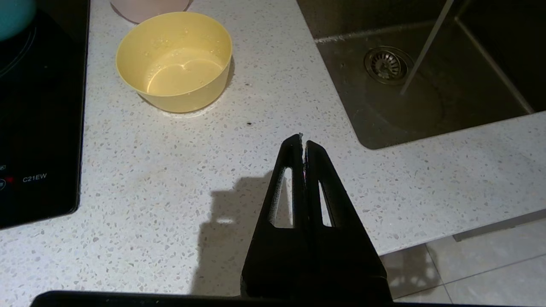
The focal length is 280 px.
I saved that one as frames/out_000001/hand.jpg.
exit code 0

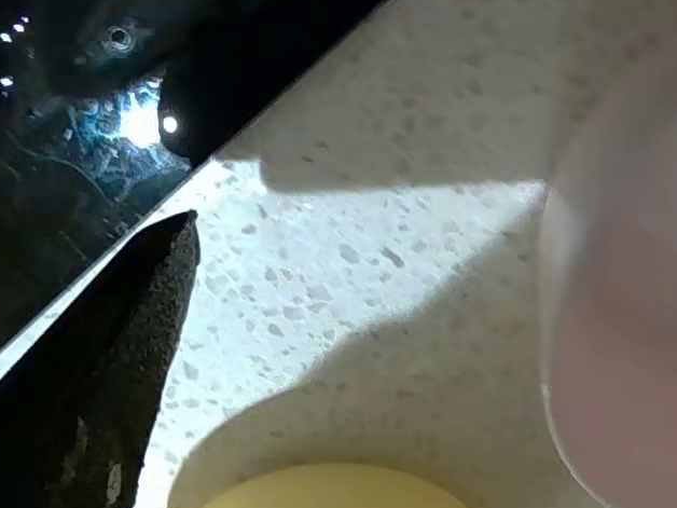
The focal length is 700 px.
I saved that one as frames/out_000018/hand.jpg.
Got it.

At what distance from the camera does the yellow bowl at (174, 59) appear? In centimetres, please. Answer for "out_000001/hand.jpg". The yellow bowl at (174, 59) sits about 35.7 centimetres away.
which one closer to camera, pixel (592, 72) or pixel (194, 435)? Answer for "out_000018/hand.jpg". Pixel (592, 72) sits closer.
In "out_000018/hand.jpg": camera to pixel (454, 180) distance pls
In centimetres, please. About 16.2 centimetres.
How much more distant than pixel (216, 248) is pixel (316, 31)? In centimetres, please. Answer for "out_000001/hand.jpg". It's 41.7 centimetres deeper.
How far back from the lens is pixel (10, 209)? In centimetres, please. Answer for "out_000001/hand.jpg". I'd say 25.6 centimetres.
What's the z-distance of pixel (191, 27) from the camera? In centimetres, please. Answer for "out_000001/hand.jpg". Around 34.2 centimetres.
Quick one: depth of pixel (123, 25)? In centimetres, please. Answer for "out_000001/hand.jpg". Close to 39.4 centimetres.
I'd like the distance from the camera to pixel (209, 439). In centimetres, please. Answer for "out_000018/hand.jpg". Pixel (209, 439) sits about 19.3 centimetres away.
